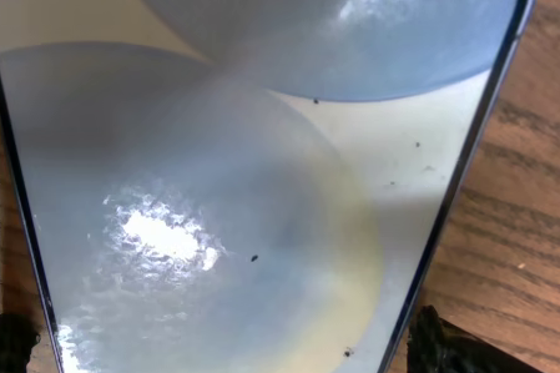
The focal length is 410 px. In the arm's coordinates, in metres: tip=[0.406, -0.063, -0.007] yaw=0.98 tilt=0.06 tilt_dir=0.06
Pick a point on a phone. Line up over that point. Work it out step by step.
Phone: pixel (243, 104)
Where the gripper would land: (217, 321)
Gap right in the image ≈ 0.005 m
Gap up in the image ≈ 0.054 m
Image right, in the arm's axes = (cos(yaw), sin(yaw)) = (cos(0.98), sin(0.98)) = (0.557, 0.830)
Image up, in the arm's axes = (-sin(yaw), cos(yaw)) = (-0.830, 0.557)
Move = gap right · image right + gap up · image up = 0.005 · (0.557, 0.830) + 0.054 · (-0.830, 0.557) = (-0.042, 0.034) m
New position = tip + move = (0.406, -0.063) + (-0.042, 0.034) = (0.364, -0.029) m
Length of the move = √((-0.042)² + 0.034²) = 0.054 m
Lined up already (within 0.02 m)? 0.054 ≥ 0.02, so no
